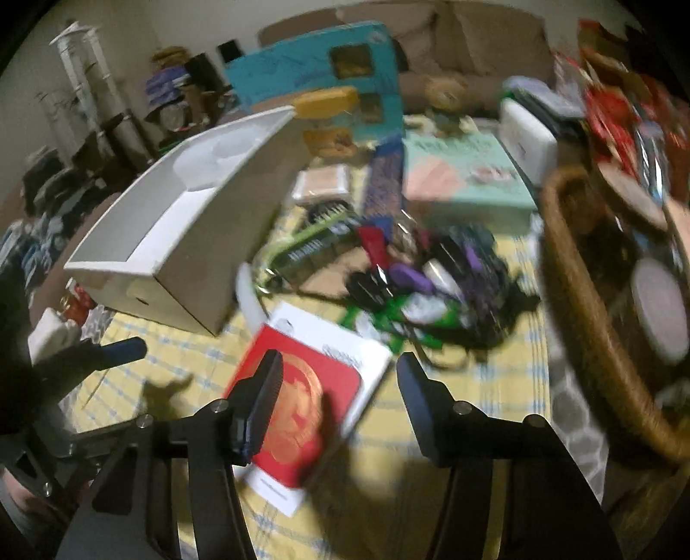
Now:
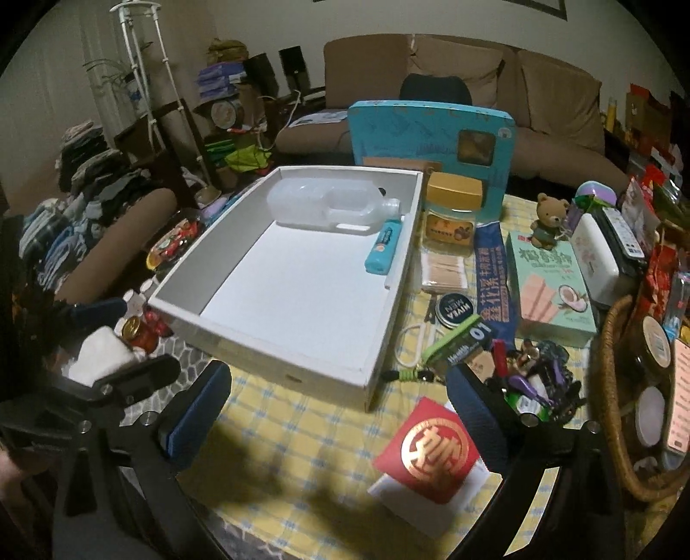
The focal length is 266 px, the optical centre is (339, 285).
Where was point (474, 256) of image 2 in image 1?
[367, 168]
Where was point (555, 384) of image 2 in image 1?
[470, 272]
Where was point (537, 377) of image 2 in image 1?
[436, 264]
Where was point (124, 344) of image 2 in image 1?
[60, 319]
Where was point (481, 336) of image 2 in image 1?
[344, 230]
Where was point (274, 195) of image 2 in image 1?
[179, 162]
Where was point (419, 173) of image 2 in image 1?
hidden
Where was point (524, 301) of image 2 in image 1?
[412, 181]
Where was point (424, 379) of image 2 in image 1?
[276, 290]
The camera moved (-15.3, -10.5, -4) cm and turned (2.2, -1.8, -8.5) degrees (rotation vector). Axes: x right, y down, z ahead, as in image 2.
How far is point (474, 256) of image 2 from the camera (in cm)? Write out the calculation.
In image 1: (367, 168)
Lens distortion: too large to triangulate
Depth by eye ≈ 41.8 cm
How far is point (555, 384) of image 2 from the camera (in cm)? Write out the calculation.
In image 1: (470, 272)
Lens distortion: too large to triangulate
Depth by eye ≈ 22.1 cm
